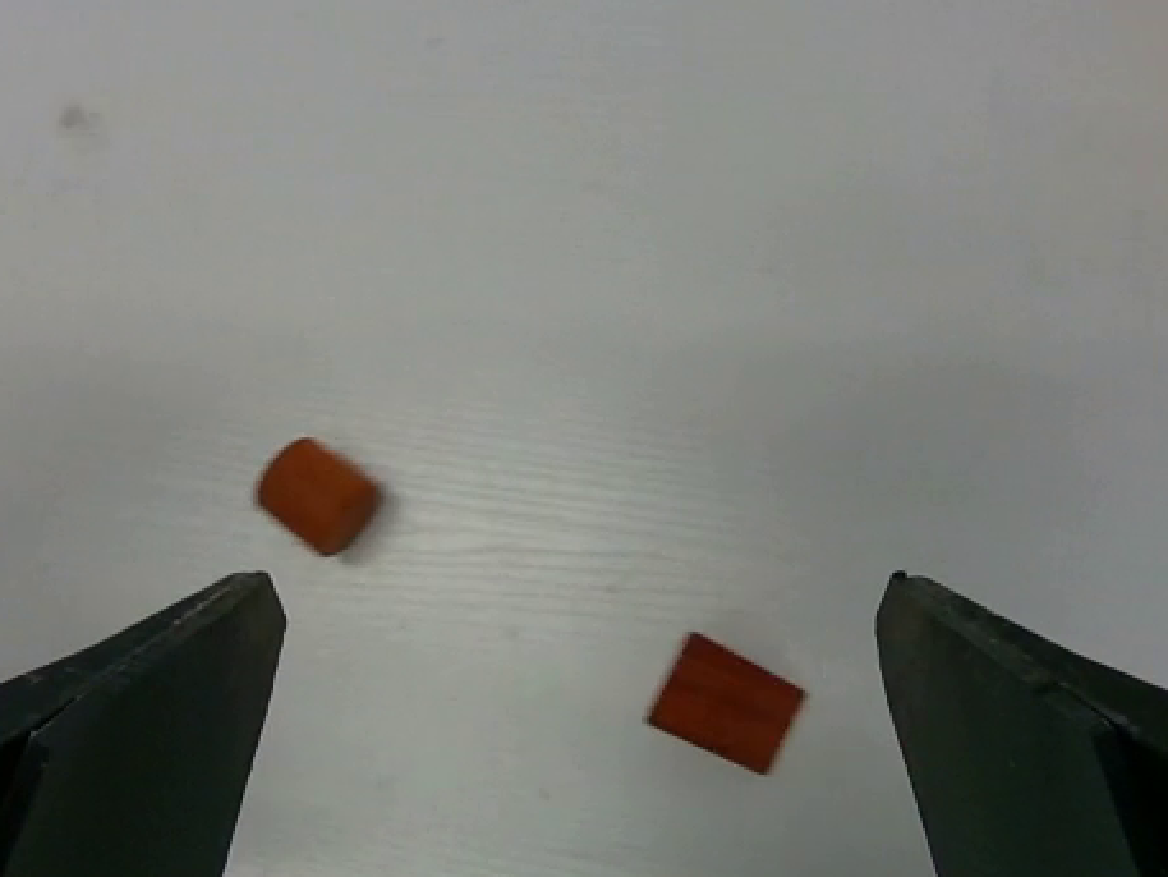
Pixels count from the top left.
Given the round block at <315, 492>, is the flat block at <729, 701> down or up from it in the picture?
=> down
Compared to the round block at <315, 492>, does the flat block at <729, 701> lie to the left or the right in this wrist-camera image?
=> right
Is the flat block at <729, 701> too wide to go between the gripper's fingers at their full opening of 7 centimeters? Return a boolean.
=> false
